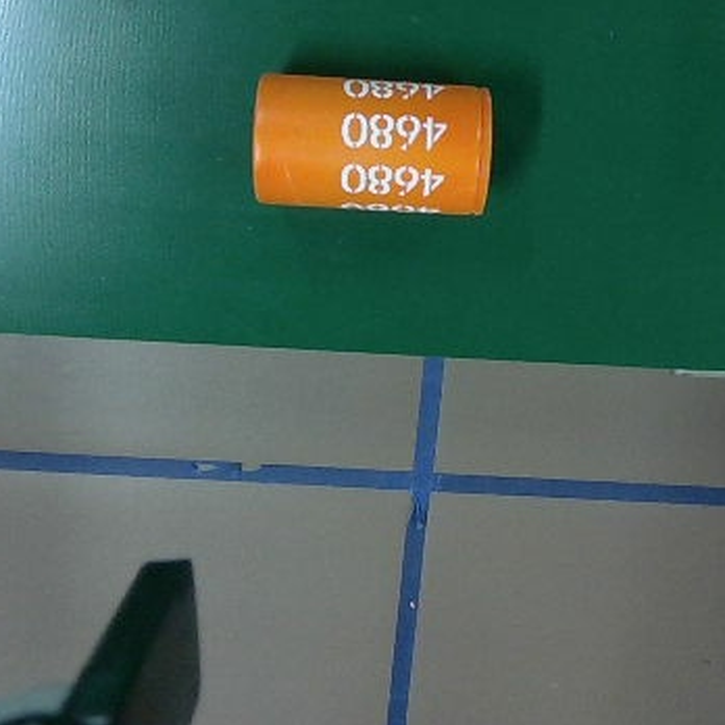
hand lined up w/ the plain orange cylinder at (378, 144) to within 1 inch?
Answer:
No.
Would the plain orange cylinder at (378, 144) remain out ahead of the end effector after it moves 4 inches forward?
Answer:
Yes.
